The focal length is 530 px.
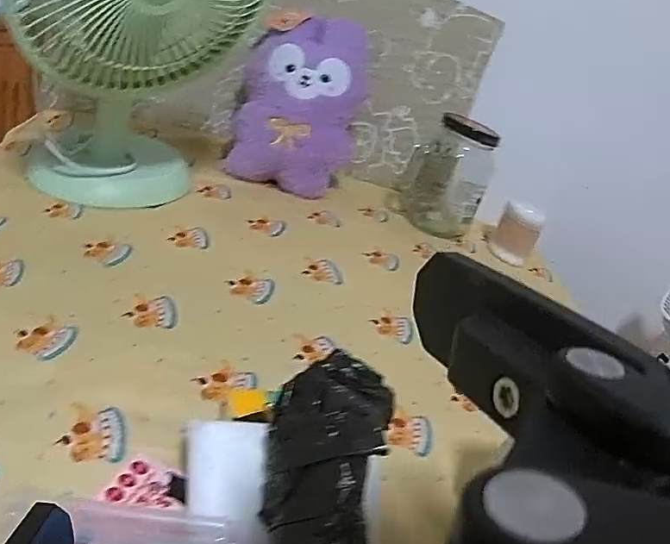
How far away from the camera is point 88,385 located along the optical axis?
0.884ft

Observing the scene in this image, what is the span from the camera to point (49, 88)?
0.609 m

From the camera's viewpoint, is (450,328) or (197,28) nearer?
(450,328)

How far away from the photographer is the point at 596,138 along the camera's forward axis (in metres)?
0.702

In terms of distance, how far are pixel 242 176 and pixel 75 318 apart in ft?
1.037

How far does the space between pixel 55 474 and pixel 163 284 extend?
0.603ft

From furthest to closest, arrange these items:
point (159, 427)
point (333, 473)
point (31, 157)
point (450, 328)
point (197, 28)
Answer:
1. point (31, 157)
2. point (197, 28)
3. point (159, 427)
4. point (333, 473)
5. point (450, 328)

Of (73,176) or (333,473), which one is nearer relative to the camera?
(333,473)

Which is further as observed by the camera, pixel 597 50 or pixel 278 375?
pixel 597 50

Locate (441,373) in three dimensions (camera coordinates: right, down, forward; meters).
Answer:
(0.082, 0.075, 0.392)

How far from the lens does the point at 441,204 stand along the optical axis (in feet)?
2.032

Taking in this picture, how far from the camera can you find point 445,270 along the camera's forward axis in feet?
0.296

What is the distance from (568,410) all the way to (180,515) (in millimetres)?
181

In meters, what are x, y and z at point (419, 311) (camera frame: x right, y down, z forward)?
(0.016, 0.007, 0.098)

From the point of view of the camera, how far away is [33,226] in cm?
38.9

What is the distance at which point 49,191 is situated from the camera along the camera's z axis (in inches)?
17.36

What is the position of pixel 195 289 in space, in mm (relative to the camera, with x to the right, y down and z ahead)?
(-102, 12, 382)

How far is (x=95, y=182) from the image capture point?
1.475 feet

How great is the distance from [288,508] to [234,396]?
89mm

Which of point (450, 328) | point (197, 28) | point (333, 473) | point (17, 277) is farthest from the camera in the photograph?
point (197, 28)

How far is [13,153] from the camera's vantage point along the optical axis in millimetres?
492

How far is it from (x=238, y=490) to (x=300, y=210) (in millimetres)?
394

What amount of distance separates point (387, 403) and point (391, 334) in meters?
0.177
